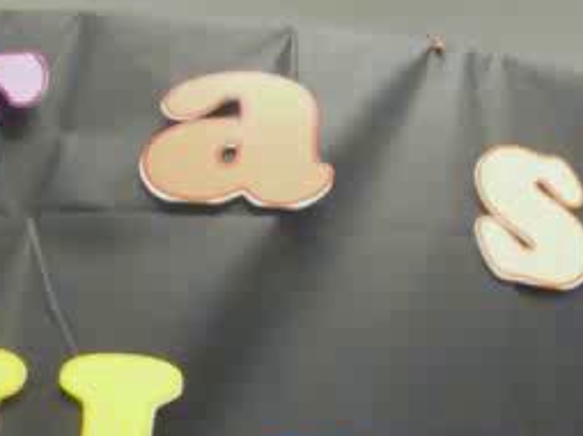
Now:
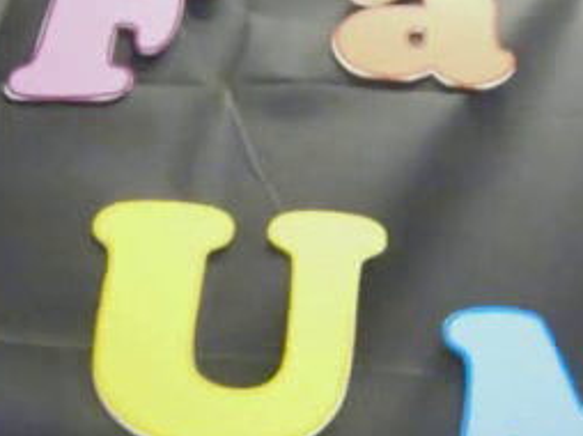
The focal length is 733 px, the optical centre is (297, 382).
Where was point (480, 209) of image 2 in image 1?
[295, 341]
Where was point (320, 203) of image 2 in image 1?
[115, 344]
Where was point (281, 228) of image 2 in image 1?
[73, 373]
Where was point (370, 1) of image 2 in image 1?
[185, 114]
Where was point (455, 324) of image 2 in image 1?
out of view
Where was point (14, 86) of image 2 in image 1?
out of view
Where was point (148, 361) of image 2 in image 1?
out of view
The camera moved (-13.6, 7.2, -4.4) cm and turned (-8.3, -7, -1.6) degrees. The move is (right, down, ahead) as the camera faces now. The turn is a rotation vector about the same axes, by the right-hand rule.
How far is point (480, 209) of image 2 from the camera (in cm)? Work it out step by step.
Match in image 1: (295, 341)
Lens distortion: too large to triangulate
Depth: about 92.6 cm
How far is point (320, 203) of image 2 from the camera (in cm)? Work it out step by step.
Match in image 1: (115, 344)
Lens distortion: too large to triangulate
Depth: about 91.4 cm
